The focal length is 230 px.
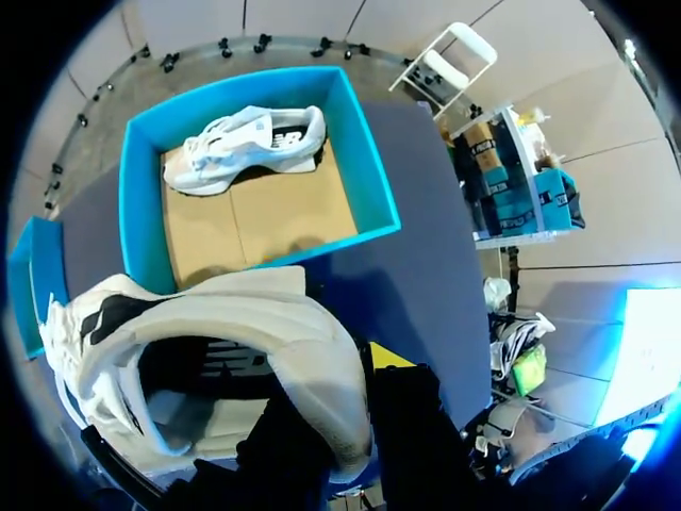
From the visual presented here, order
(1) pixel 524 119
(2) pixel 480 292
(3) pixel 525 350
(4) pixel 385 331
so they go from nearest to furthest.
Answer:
1. (4) pixel 385 331
2. (2) pixel 480 292
3. (1) pixel 524 119
4. (3) pixel 525 350

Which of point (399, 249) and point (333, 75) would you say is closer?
point (333, 75)

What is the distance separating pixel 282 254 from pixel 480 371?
627 mm

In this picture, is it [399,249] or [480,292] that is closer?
[399,249]

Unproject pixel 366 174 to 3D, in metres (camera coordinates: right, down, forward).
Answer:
(0.016, -0.132, 0.319)

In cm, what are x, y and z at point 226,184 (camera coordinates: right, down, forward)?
(-22.2, -13.2, 32.1)

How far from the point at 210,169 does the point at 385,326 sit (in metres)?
0.42

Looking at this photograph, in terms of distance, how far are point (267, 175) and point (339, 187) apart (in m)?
0.14

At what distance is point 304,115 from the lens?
293mm

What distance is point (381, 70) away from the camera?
4.546 ft

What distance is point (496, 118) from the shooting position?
3.028 ft

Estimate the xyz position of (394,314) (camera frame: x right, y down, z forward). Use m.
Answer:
(0.078, 0.107, 0.442)

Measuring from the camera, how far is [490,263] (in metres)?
1.69

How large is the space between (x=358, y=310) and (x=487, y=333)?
0.42 m

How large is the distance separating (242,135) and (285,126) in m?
0.09

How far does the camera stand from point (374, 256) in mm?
431

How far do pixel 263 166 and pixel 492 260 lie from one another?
6.278 ft

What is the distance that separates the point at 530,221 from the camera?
103.5 centimetres

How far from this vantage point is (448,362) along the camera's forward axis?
492mm

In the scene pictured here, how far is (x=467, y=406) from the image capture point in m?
0.52

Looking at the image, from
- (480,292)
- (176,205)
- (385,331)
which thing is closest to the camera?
(176,205)

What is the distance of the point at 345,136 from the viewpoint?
1.112 feet
